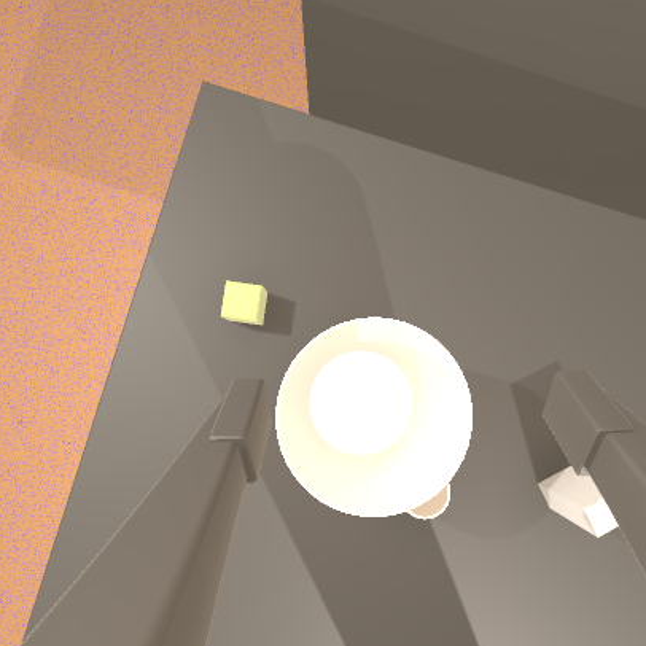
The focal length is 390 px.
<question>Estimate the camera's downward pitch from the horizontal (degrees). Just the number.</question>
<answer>83</answer>
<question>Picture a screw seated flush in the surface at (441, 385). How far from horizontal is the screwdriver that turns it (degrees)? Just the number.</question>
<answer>8</answer>
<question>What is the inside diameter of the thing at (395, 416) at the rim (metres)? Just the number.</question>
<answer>0.11</answer>
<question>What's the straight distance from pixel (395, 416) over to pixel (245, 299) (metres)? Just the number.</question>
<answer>0.15</answer>
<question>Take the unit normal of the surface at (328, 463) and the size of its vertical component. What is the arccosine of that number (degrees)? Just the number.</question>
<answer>81</answer>
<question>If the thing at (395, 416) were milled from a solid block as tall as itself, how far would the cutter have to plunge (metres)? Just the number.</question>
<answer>0.09</answer>
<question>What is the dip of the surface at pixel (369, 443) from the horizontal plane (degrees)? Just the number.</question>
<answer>0</answer>
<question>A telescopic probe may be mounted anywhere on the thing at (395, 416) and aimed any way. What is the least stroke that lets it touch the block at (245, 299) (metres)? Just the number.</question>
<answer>0.05</answer>
